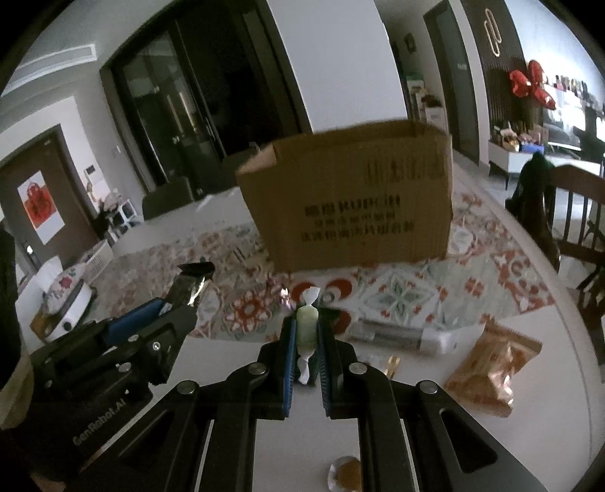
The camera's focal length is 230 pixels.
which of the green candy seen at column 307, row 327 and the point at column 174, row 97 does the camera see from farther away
the point at column 174, row 97
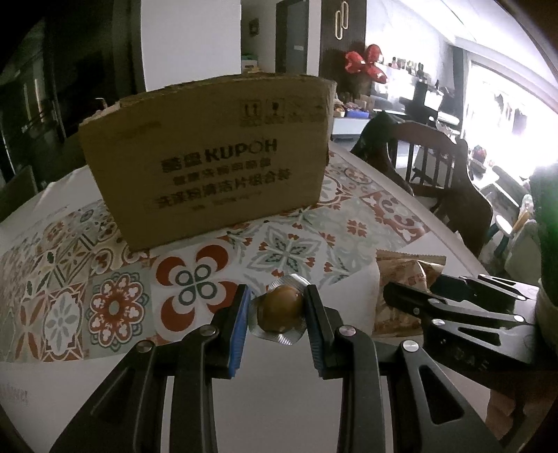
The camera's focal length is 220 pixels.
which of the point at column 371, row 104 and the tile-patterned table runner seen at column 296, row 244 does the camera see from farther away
the point at column 371, row 104
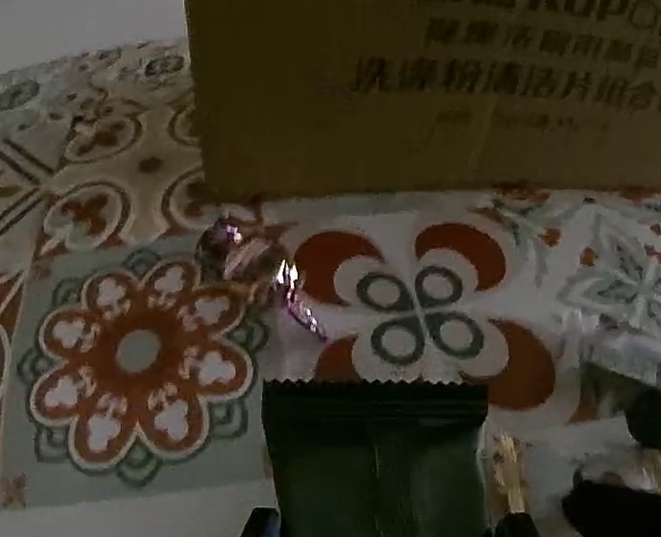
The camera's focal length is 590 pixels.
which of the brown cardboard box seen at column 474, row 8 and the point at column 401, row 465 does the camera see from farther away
the brown cardboard box seen at column 474, row 8
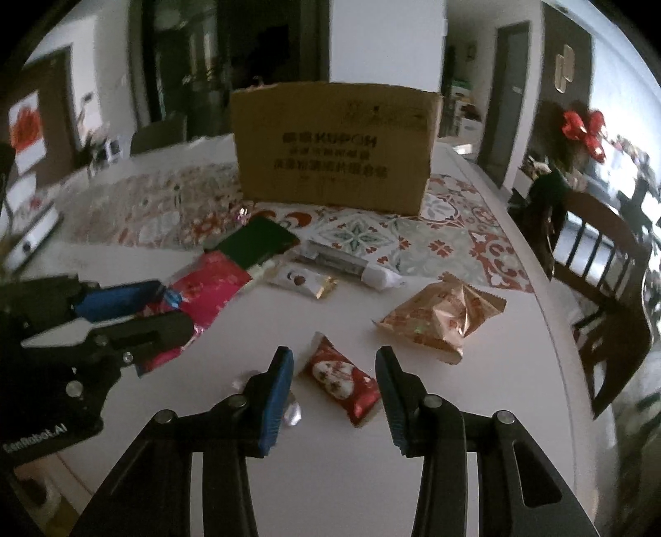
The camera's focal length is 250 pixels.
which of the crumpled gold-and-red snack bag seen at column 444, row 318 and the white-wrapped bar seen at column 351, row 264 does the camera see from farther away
the white-wrapped bar
